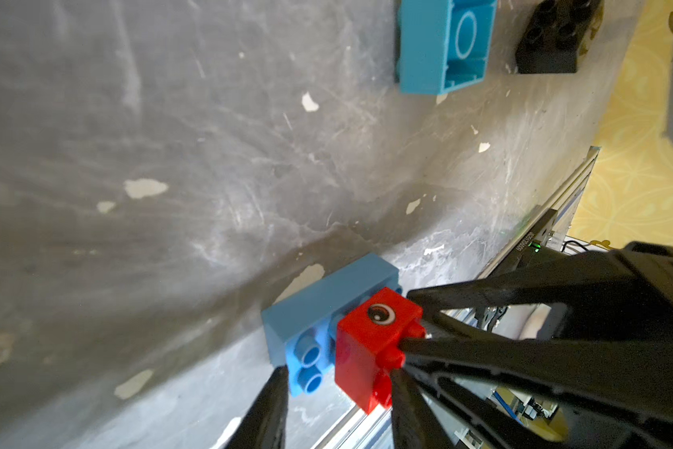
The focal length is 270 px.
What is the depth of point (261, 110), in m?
0.081
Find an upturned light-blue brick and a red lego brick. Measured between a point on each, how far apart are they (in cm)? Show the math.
Upturned light-blue brick: pixel (442, 45), depth ≈ 9.0 cm
Red lego brick: pixel (372, 351), depth ≈ 9.4 cm
Gap in the image plane ≈ 10.1 cm
Depth gap = 9.4 - 9.0 = 0.4 cm
Total distance = sqrt(gap in the image plane^2 + depth gap^2) = sqrt(10.1^2 + 0.4^2) = 10.1 cm
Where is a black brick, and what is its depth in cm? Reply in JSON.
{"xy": [550, 36], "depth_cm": 16.0}
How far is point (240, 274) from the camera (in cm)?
9.5
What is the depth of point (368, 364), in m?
0.097
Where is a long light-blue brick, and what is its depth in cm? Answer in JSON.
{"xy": [322, 305], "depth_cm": 10.9}
